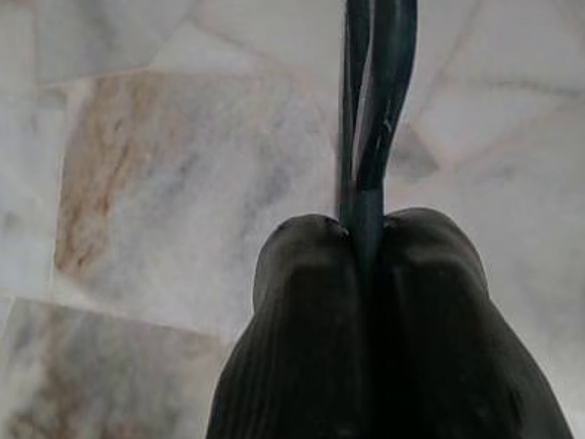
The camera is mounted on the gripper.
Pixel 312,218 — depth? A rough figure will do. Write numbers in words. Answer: nine centimetres
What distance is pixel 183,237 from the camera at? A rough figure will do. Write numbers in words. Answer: seventy-five centimetres
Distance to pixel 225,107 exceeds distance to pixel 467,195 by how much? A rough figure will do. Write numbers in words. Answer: eleven centimetres
